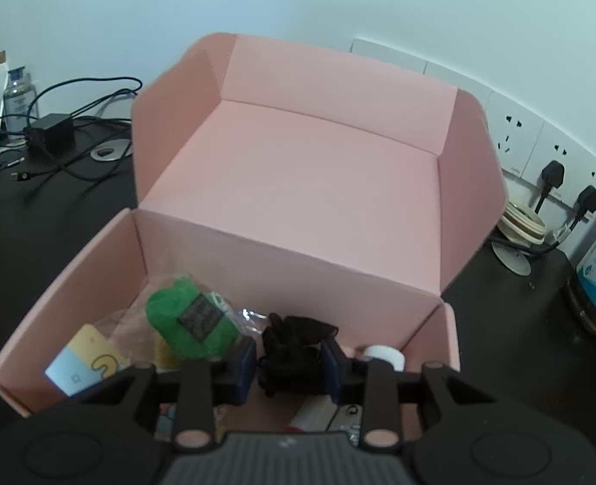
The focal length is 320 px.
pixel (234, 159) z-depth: 184 mm
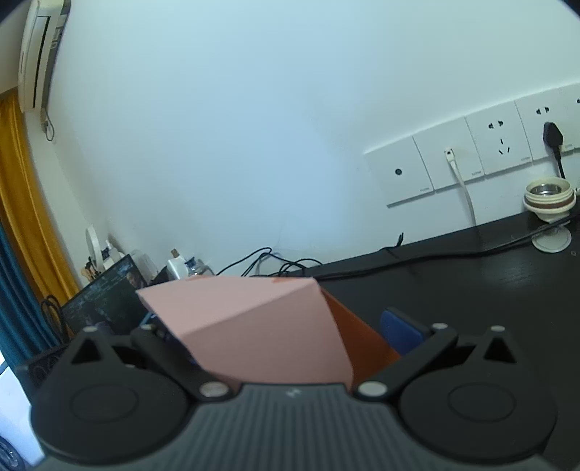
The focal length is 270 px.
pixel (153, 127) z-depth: 577 mm
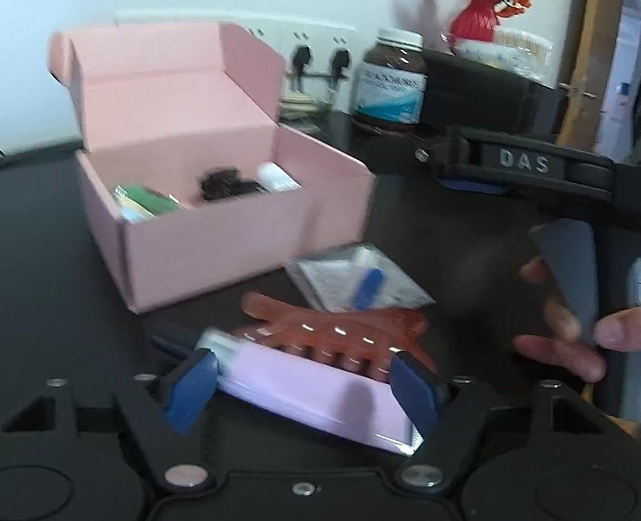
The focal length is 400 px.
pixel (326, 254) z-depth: 274 mm
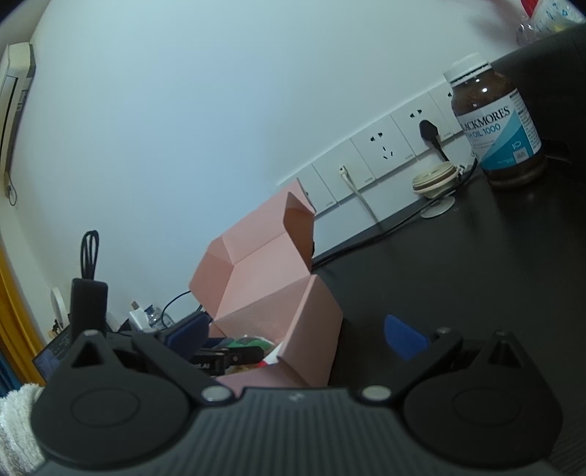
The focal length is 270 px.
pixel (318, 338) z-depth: 220 mm
